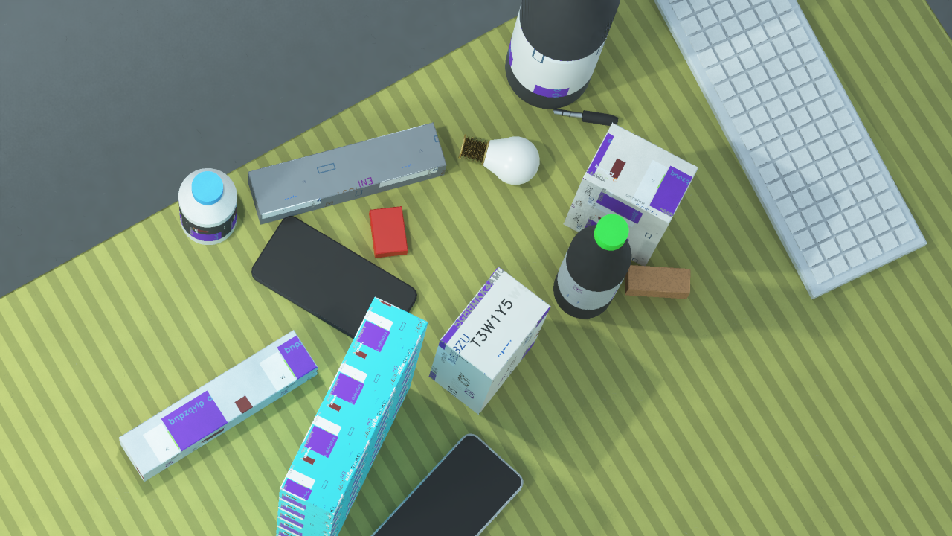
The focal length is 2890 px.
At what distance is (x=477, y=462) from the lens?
9.177 feet

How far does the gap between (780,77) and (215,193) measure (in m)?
0.594

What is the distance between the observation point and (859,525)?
9.254 ft

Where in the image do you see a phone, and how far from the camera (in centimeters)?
(326, 277), 283.0 centimeters

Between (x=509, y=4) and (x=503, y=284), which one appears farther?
(x=509, y=4)

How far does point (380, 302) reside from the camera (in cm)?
254.2

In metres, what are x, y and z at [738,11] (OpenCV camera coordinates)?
(0.265, -0.259, 2.922)

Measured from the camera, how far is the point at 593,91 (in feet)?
9.537

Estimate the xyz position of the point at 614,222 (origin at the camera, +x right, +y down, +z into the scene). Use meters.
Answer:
(0.127, -0.042, 2.635)

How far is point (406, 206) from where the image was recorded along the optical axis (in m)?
2.862

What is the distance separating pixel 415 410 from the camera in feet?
9.230

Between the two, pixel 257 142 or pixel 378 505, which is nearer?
pixel 378 505

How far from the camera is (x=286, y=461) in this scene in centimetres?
279.1

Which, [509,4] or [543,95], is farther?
[509,4]

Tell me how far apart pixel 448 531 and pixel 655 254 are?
1.146 feet

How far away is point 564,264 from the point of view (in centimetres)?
275.2

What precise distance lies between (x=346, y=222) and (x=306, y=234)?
43mm

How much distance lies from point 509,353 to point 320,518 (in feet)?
0.820
